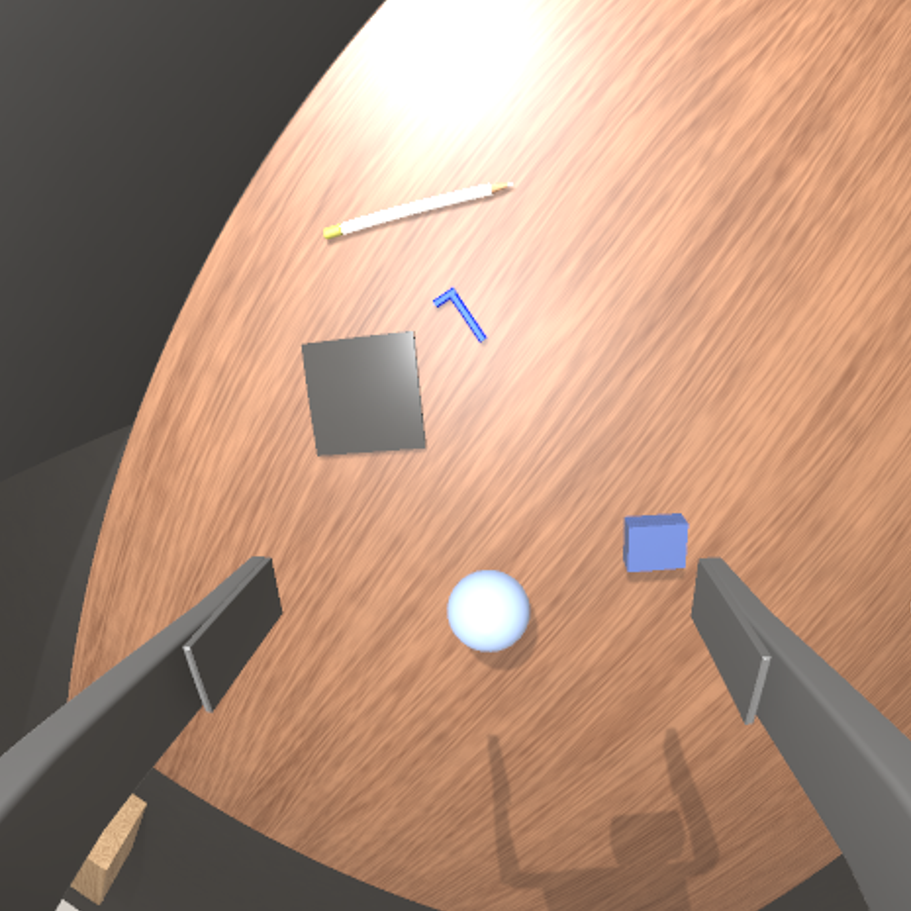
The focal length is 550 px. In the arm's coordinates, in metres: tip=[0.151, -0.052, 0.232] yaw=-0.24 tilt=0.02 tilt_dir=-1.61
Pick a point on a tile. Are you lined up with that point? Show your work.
Tile: pixel (365, 394)
Where the gripper would land: (505, 400)
Error right in the picture: about -0.091 m
Error up in the picture: about 0.007 m
Picture right, in the arm's axes = (cos(yaw), sin(yaw)) = (cos(-0.24), sin(-0.24)) = (0.971, -0.238)
Picture up, in the arm's axes = (-sin(yaw), cos(yaw)) = (0.238, 0.971)
Move = error right * picture right + error up * picture up = -0.091 * (0.971, -0.238) + 0.007 * (0.238, 0.971) = (-0.087, 0.028) m
Goal = tip + move = (0.151, -0.052) + (-0.087, 0.028) = (0.064, -0.024) m
Length of the move = sqrt((-0.087)^2 + 0.028^2) = 0.091 m
Lined up (within 0.02 m)? 0.091 >= 0.02, so no
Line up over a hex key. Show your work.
Hex key: pixel (463, 312)
Where the gripper would land: (505, 400)
Error right in the picture: about -0.025 m
Error up in the picture: about 0.058 m
Picture right, in the arm's axes = (cos(yaw), sin(yaw)) = (cos(-0.24), sin(-0.24)) = (0.971, -0.238)
Picture up, in the arm's axes = (-sin(yaw), cos(yaw)) = (0.238, 0.971)
Move = error right * picture right + error up * picture up = -0.025 * (0.971, -0.238) + 0.058 * (0.238, 0.971) = (-0.010, 0.062) m
Goal = tip + move = (0.151, -0.052) + (-0.010, 0.062) = (0.141, 0.010) m
Length of the move = sqrt((-0.010)^2 + 0.062^2) = 0.063 m
Lined up already (within 0.02 m)? 0.063 >= 0.02, so no
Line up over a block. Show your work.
Block: pixel (655, 541)
Where the gripper would land: (505, 400)
Error right in the picture: about 0.100 m
Error up in the picture: about -0.093 m
Picture right, in the arm's axes = (cos(yaw), sin(yaw)) = (cos(-0.24), sin(-0.24)) = (0.971, -0.238)
Picture up, in the arm's axes = (-sin(yaw), cos(yaw)) = (0.238, 0.971)
Move = error right * picture right + error up * picture up = 0.100 * (0.971, -0.238) + (-0.093) * (0.238, 0.971) = (0.075, -0.114) m
Goal = tip + move = (0.151, -0.052) + (0.075, -0.114) = (0.226, -0.166) m
Length of the move = sqrt(0.075^2 + (-0.114)^2) = 0.136 m
Lined up already (within 0.02 m)? 0.136 >= 0.02, so no
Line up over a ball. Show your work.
Ball: pixel (488, 610)
Where the gripper would land: (505, 400)
Error right in the picture: about -0.011 m
Error up in the picture: about -0.123 m
Picture right, in the arm's axes = (cos(yaw), sin(yaw)) = (cos(-0.24), sin(-0.24)) = (0.971, -0.238)
Picture up, in the arm's axes = (-sin(yaw), cos(yaw)) = (0.238, 0.971)
Move = error right * picture right + error up * picture up = -0.011 * (0.971, -0.238) + (-0.123) * (0.238, 0.971) = (-0.040, -0.117) m
Goal = tip + move = (0.151, -0.052) + (-0.040, -0.117) = (0.111, -0.169) m
Length of the move = sqrt((-0.040)^2 + (-0.117)^2) = 0.124 m
Lined up already (within 0.02 m)? 0.124 >= 0.02, so no
